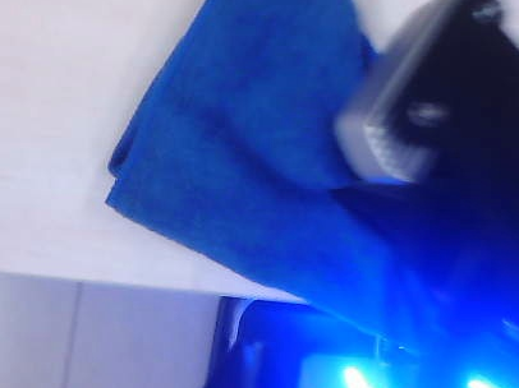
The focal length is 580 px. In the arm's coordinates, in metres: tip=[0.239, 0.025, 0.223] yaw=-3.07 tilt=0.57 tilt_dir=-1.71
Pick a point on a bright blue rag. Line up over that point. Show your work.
Bright blue rag: at (226, 165)
Spot straight below the gripper: (235, 218)
Gap right in the image ≈ -0.005 m
Gap up in the image ≈ 0.025 m
Image right, in the arm's axes = (cos(yaw), sin(yaw)) = (cos(-3.07), sin(-3.07)) = (-0.997, -0.072)
Image up, in the arm's axes = (-sin(yaw), cos(yaw)) = (0.072, -0.997)
Move = gap right * image right + gap up * image up = -0.005 * (-0.997, -0.072) + 0.025 * (0.072, -0.997) = (0.007, -0.025) m
Goal = tip + move = (0.239, 0.025) + (0.007, -0.025) = (0.246, 0.000) m
Length of the move = sqrt(0.007^2 + (-0.025)^2) = 0.026 m
Already lined up (within 0.02 m)? 0.026 >= 0.02, so no
